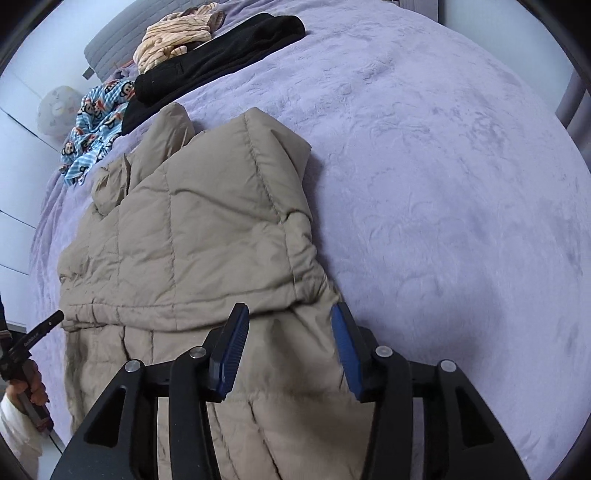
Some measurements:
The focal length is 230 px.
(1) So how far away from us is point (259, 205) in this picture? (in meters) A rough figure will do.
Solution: 0.18 meters
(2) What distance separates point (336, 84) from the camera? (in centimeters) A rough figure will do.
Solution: 24 centimeters
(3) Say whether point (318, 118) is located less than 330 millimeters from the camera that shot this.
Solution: yes
